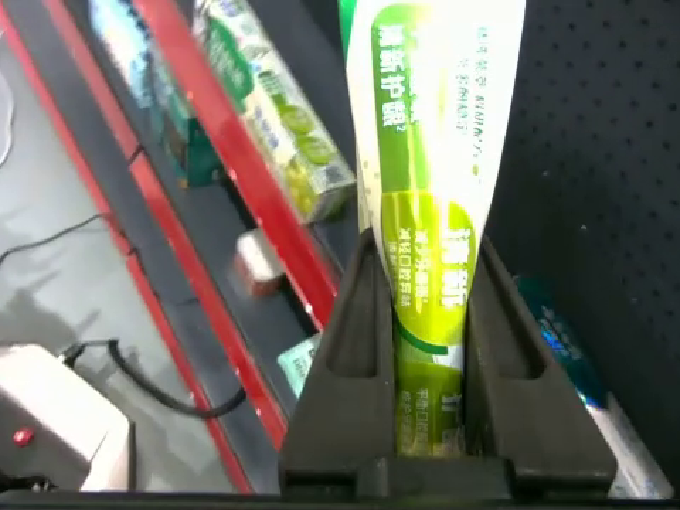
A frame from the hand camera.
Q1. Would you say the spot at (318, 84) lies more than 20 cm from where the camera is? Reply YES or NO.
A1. YES

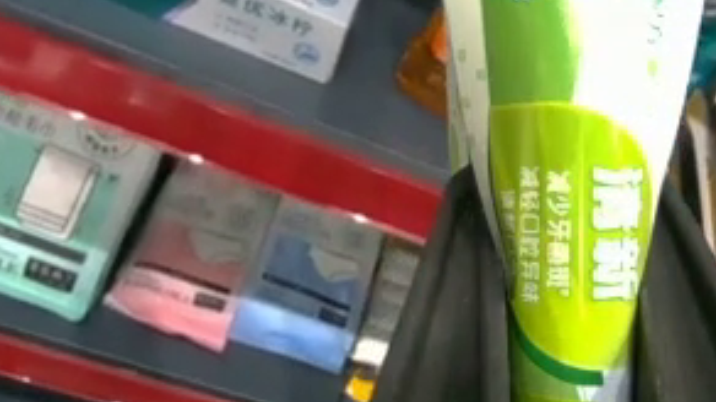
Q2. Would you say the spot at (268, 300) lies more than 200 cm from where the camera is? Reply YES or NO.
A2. NO

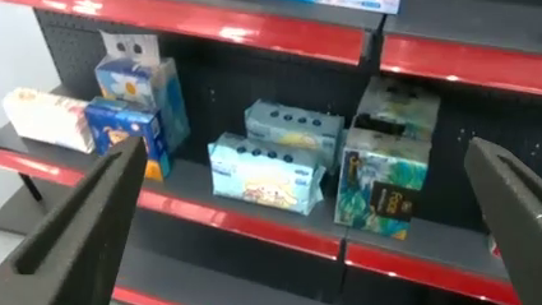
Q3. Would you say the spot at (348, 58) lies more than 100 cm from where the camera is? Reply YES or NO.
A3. NO

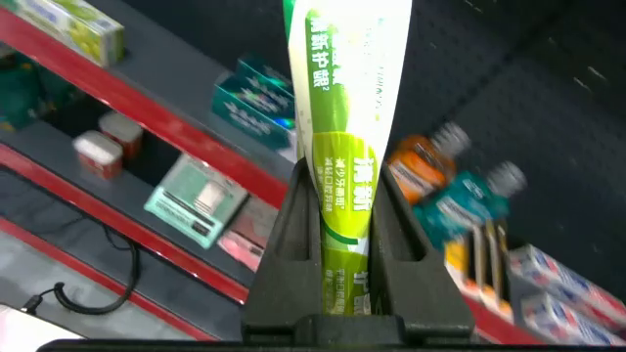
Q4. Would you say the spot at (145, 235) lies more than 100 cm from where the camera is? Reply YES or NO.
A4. NO

